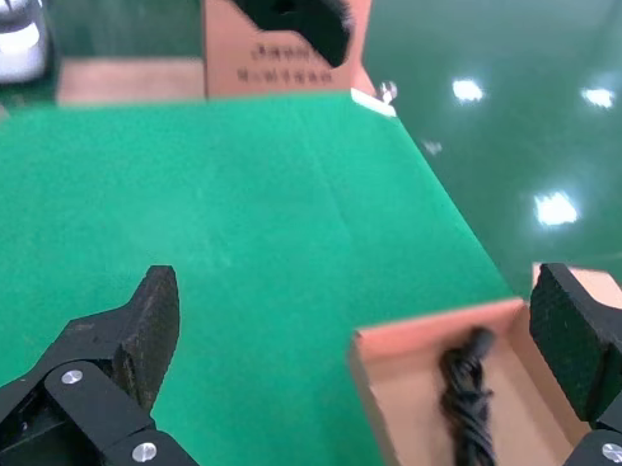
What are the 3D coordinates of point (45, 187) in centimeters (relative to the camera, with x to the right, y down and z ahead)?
(-31.0, -5.3, 65.5)

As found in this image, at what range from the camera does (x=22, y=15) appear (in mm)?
1974

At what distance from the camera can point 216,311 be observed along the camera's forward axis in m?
0.553

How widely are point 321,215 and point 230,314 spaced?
0.181 meters

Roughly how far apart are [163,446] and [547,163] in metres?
2.079

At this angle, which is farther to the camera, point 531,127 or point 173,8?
point 173,8

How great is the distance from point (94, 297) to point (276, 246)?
0.197 meters

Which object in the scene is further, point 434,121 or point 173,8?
point 173,8

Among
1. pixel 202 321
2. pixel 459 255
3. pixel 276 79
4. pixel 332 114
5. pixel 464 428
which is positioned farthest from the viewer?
pixel 276 79

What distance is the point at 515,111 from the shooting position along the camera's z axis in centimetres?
218.4

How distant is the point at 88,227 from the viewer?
24.25 inches

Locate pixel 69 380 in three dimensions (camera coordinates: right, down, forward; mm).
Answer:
(-43, 26, 98)

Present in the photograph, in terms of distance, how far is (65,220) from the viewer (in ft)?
2.037

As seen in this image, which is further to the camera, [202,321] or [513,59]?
[513,59]

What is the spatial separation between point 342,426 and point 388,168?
381 millimetres

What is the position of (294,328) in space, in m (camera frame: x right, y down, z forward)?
(-0.016, 0.095, 0.546)

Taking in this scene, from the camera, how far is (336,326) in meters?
0.552

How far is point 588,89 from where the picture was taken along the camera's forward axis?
2351mm

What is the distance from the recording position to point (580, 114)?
7.224 feet

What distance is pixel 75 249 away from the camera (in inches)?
23.31

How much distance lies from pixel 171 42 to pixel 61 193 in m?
1.948

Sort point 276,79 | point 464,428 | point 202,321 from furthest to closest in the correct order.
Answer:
point 276,79
point 202,321
point 464,428

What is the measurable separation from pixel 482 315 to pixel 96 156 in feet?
1.645
